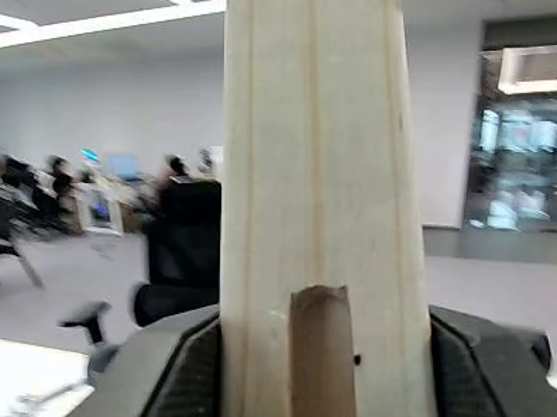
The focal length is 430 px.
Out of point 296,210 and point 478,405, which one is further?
point 296,210

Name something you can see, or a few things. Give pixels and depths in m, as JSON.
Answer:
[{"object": "loose wooden leg", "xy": [322, 202], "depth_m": 0.088}]

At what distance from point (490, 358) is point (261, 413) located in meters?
0.04

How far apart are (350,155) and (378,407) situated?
5.1 centimetres

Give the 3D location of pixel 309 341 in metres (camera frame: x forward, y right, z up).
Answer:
(0.079, 0.006, -0.026)

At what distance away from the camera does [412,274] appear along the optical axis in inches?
3.10

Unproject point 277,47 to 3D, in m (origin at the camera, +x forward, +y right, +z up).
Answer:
(0.105, 0.000, 0.035)

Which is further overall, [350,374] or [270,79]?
[270,79]

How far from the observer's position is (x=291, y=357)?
77mm

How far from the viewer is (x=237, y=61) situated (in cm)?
10.5

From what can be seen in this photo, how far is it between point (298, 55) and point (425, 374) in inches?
2.90

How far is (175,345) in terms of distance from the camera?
7.0cm

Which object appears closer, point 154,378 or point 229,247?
point 154,378

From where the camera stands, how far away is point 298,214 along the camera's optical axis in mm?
88

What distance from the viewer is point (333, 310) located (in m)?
0.08

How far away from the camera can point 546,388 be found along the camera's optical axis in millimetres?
54

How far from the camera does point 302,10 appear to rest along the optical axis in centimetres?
10.9

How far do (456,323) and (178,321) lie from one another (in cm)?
5.2
